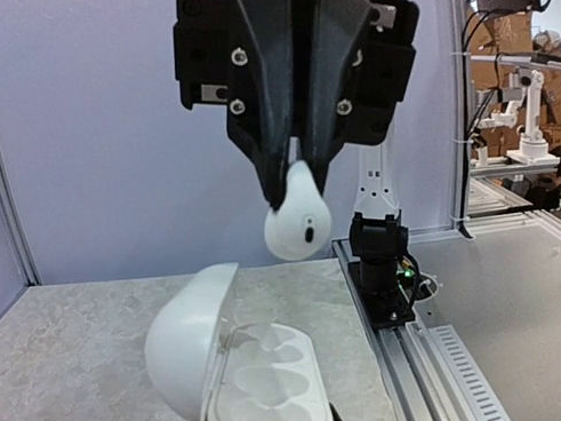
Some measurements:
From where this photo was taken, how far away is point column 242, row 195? 77.7 cm
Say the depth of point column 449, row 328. 51.6 cm
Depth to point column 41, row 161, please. 73.8 cm
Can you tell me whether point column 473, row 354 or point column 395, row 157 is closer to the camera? point column 473, row 354
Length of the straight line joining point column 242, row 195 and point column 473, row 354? 51.5 cm
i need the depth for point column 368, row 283 60.7 cm
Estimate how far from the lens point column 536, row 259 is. 65.2 cm
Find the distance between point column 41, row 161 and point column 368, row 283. 71.2 cm
